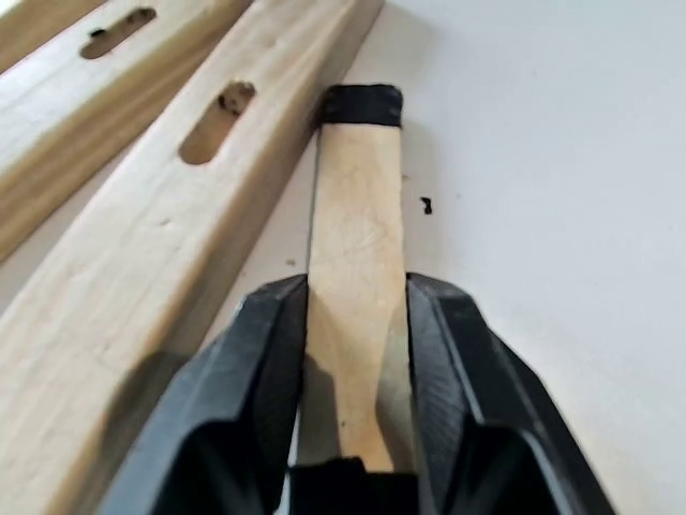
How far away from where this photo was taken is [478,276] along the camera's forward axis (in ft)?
0.34

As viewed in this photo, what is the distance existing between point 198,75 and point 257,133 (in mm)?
34

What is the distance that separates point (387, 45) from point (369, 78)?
23 millimetres

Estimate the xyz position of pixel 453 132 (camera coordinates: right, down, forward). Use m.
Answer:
(0.042, -0.055, 0.127)

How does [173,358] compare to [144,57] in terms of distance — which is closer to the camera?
[173,358]

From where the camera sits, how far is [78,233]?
85mm

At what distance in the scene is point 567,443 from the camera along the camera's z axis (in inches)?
2.16

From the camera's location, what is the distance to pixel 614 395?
9.2 cm

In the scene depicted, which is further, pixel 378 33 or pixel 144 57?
pixel 378 33

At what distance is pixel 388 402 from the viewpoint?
8.1 cm

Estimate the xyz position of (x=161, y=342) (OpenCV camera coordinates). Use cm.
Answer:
(-4.3, 1.6, 7.5)

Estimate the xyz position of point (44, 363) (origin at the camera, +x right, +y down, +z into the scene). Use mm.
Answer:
(-67, 20, 71)

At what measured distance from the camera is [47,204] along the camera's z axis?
0.11m

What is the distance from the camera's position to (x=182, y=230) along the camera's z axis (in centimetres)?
8.5

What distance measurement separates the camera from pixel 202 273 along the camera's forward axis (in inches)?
3.27

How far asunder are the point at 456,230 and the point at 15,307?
123 millimetres

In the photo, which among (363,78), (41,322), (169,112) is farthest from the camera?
(363,78)

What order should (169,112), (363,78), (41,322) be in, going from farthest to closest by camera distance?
(363,78), (169,112), (41,322)

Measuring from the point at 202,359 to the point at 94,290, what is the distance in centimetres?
3.9

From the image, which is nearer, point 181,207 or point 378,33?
point 181,207

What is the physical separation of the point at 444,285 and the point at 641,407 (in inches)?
2.62

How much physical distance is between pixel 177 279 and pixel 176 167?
3.6 centimetres

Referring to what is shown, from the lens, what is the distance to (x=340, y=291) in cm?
9.4
